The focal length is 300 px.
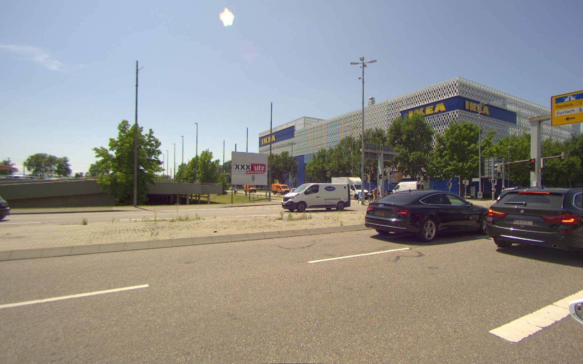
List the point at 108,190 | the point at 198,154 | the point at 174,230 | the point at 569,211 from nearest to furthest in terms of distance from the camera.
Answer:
the point at 569,211
the point at 174,230
the point at 108,190
the point at 198,154

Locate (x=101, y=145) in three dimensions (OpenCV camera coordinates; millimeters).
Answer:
(-17582, -3414, 27393)

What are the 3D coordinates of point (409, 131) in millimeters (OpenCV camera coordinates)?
(26674, -11569, 68771)

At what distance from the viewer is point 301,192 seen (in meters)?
20.5

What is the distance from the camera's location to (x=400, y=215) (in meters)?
7.89

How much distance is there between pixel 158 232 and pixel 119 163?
931 inches

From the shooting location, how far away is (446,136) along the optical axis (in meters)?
61.4

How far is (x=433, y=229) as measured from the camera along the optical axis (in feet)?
27.2

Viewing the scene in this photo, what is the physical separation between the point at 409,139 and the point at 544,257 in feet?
222

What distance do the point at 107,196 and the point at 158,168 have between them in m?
6.20

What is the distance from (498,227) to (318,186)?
1548cm

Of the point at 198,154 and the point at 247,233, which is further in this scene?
the point at 198,154

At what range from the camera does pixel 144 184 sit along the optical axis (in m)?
31.8

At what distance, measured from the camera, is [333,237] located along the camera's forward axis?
8293 mm

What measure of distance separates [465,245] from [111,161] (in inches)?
1138

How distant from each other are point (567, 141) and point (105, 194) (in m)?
101

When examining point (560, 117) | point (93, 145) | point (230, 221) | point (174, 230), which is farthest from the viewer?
point (93, 145)

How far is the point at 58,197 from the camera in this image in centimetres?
2898

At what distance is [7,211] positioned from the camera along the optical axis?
14034 millimetres

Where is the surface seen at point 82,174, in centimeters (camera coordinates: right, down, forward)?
(-2066, -92, 2918)

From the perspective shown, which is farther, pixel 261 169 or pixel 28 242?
pixel 261 169

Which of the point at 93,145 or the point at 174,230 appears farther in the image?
the point at 93,145

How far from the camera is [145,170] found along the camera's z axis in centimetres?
2750
